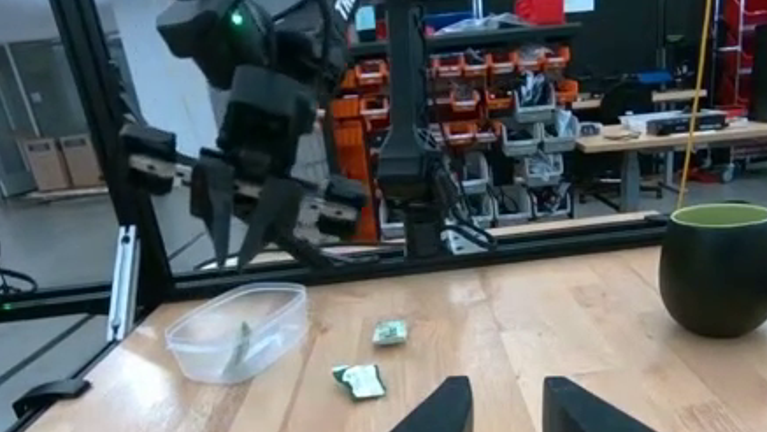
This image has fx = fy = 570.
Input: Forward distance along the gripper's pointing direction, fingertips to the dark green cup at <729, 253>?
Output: Approximately 35 centimeters
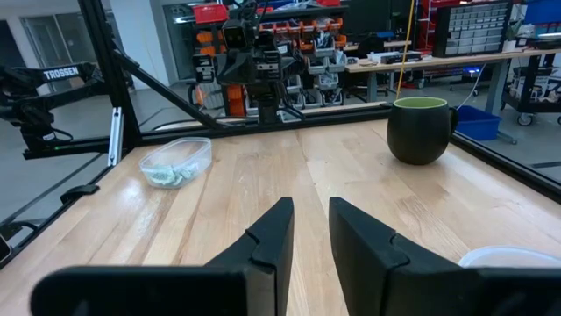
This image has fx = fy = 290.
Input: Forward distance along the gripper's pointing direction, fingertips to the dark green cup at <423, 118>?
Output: Approximately 35 centimeters
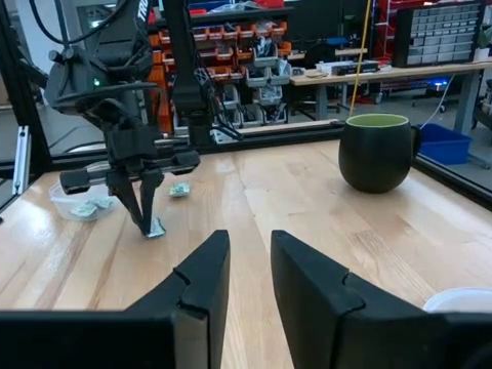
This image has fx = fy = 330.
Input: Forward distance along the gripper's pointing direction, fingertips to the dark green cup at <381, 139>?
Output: Approximately 35 centimeters
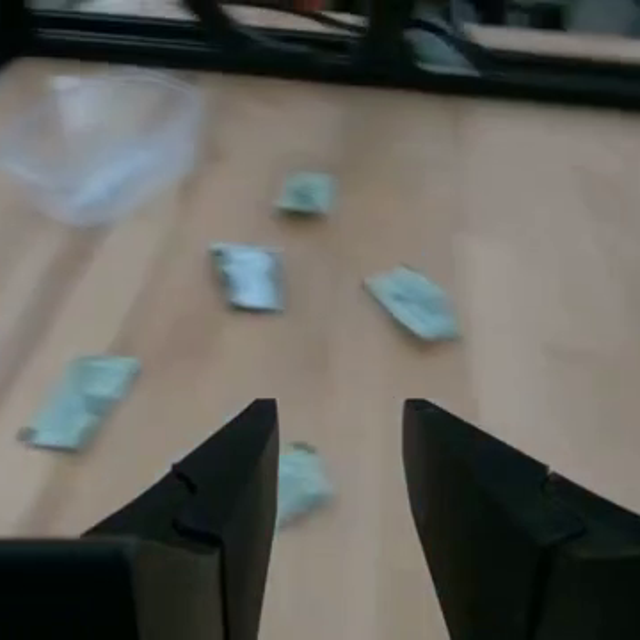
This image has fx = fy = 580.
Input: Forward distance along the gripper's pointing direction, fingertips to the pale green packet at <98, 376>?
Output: Approximately 17 centimeters
